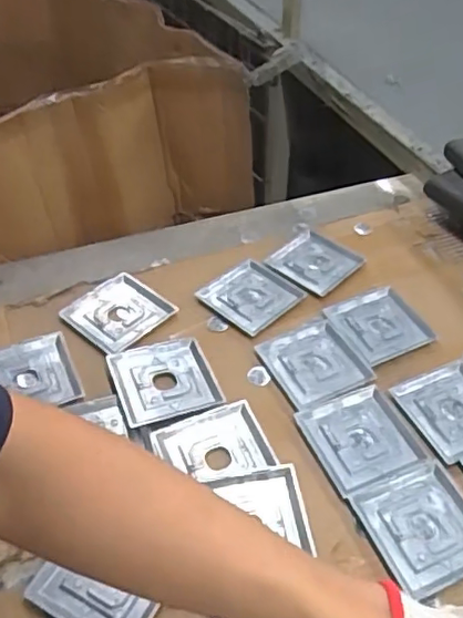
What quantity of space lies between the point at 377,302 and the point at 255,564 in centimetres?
40.1

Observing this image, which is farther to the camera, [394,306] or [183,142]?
[183,142]

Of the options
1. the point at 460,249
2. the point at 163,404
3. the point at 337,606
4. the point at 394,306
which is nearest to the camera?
the point at 337,606

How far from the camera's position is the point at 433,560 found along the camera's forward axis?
481mm

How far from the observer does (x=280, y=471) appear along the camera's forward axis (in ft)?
1.719

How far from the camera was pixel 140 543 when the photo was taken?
13.18 inches

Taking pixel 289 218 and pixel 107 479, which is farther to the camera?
pixel 289 218

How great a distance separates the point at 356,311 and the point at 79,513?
0.411 meters

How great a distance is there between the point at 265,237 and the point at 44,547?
494 millimetres

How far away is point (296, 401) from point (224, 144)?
0.437 meters

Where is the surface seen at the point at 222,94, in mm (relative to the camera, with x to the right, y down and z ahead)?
(-13, -285, 811)

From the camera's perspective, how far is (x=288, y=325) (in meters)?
0.658

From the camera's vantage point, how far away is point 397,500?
515 mm

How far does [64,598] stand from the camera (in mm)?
468

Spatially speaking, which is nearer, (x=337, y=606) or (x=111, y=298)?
(x=337, y=606)

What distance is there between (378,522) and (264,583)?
8.04 inches

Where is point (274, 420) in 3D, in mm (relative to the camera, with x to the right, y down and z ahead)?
(40, 101, 579)

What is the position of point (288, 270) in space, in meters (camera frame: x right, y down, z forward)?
(0.066, -0.045, 0.719)

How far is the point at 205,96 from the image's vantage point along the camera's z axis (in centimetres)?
82.3

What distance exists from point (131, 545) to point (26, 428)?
82 mm

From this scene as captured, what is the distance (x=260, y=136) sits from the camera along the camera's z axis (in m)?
0.844

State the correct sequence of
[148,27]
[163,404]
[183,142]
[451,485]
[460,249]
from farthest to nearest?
[148,27] → [183,142] → [460,249] → [163,404] → [451,485]

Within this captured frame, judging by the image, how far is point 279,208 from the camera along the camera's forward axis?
819mm
